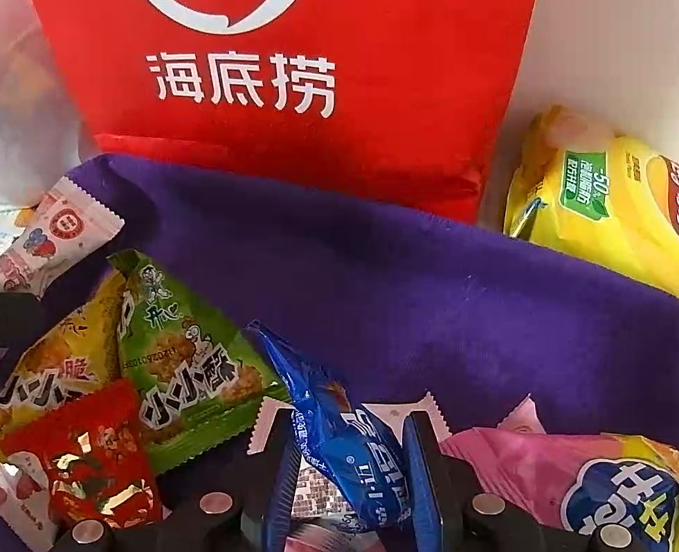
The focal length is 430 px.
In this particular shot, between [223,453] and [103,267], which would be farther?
[103,267]

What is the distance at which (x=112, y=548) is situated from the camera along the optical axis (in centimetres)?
6.1

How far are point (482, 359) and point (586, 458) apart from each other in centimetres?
8.2

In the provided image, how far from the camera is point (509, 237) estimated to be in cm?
18.3

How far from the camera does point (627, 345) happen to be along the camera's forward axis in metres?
0.164

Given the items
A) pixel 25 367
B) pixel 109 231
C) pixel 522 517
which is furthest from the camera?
pixel 109 231

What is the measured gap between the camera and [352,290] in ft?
0.659

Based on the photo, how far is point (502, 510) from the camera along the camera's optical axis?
70 mm

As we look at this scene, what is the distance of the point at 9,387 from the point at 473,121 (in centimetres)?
19.6

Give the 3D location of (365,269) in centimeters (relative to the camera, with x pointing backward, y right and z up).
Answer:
(-20.5, 1.3, 0.3)

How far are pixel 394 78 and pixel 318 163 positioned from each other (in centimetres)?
5.9

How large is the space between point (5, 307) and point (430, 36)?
16.9 cm

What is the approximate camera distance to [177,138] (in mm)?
207

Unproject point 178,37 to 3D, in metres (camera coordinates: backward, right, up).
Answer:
(-0.155, -0.069, 0.104)

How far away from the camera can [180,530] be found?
0.212 ft

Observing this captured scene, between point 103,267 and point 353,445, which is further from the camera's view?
point 103,267

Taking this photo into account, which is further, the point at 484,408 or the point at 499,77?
the point at 484,408

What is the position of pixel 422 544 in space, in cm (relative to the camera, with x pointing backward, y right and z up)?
(-7.1, 1.6, -5.2)

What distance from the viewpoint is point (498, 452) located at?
11.4cm

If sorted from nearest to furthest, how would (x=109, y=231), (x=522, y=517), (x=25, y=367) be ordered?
(x=522, y=517)
(x=25, y=367)
(x=109, y=231)

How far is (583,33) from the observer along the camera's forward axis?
18.5 cm

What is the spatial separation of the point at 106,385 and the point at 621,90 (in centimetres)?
30.7

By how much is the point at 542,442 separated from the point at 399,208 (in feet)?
0.390
